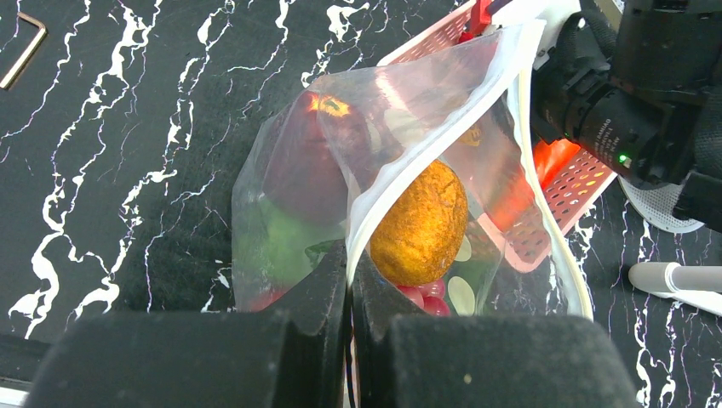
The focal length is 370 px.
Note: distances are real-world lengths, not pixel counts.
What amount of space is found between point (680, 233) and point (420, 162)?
0.55 m

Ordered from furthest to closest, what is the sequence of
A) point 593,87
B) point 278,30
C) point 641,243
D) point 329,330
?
point 641,243 → point 278,30 → point 593,87 → point 329,330

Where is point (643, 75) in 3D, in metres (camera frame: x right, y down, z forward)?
(0.156, -0.072, 0.196)

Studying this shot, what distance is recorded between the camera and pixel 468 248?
193 millimetres

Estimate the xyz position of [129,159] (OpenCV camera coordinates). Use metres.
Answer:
(-0.183, -0.039, 0.297)

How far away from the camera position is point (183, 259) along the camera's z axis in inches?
11.76

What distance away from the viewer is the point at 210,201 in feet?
1.02

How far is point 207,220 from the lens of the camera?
30.8 centimetres

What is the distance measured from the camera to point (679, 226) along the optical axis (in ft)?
1.54

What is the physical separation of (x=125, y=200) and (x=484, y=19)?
0.30 m

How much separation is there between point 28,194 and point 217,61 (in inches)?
7.13

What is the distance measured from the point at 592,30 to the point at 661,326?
382 millimetres

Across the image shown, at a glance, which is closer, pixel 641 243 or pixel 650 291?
pixel 650 291

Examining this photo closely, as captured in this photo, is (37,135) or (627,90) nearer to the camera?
(627,90)

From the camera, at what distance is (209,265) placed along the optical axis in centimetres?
30.4

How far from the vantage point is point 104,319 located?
33mm

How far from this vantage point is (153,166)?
0.30m

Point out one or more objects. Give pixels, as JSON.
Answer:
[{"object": "zip-top bag", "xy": [290, 170]}]
